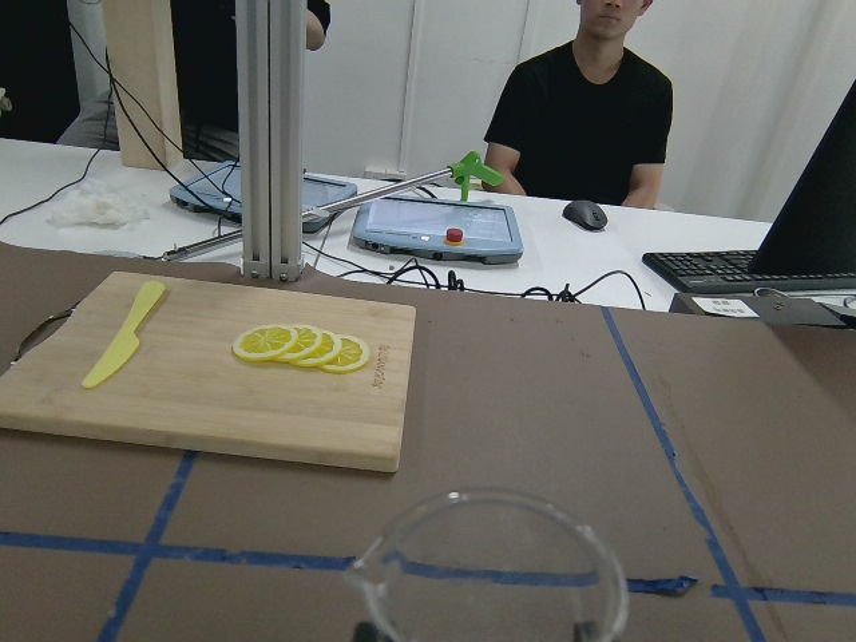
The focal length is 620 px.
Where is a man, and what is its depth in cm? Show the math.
Position in the image: (581, 123)
Edges: (504, 88), (670, 106)
Size in pixels = √((670 − 504)² + (106 − 88)²) = 167 px
Actual size ≈ 43.7 cm
Depth = focal length × actual size / size in pixels = 620 × 43.7 / 167 = 162.2 cm
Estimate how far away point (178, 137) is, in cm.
131.6
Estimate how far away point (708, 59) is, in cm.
240.3
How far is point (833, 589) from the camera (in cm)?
43.4
